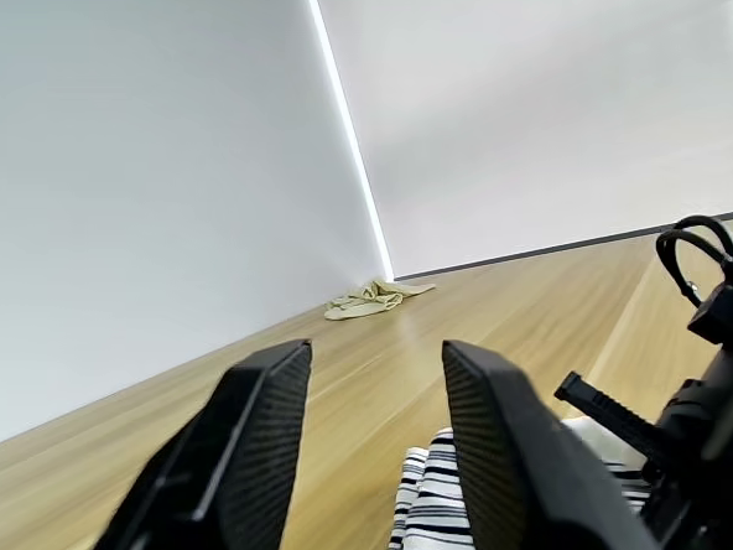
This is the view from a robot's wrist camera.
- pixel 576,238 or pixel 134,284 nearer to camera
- Pixel 134,284
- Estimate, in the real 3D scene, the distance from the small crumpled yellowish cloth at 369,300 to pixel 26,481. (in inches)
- 22.5 in
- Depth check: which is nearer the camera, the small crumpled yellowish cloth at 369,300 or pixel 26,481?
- Pixel 26,481
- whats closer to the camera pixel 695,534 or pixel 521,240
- Pixel 695,534
